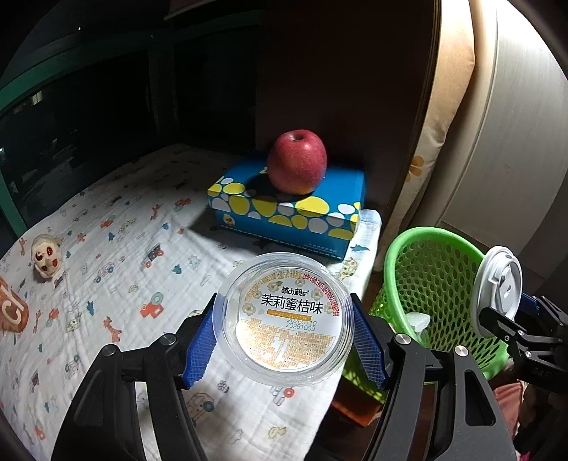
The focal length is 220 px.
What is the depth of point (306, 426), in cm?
16.2
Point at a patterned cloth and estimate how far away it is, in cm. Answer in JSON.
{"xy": [117, 255], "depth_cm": 32.2}
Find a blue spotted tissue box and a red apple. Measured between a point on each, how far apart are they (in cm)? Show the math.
Blue spotted tissue box: at (288, 209), depth ≈ 28.5 cm
Red apple: at (297, 161), depth ≈ 25.4 cm
Offset in the image plane ≈ 5.7 cm
Depth offset = 28.5 - 25.4 = 3.1 cm
Straight-line distance = sqrt(offset in the image plane^2 + depth offset^2) = sqrt(5.7^2 + 3.1^2) = 6.5 cm
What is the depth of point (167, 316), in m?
0.256
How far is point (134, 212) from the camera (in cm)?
40.8
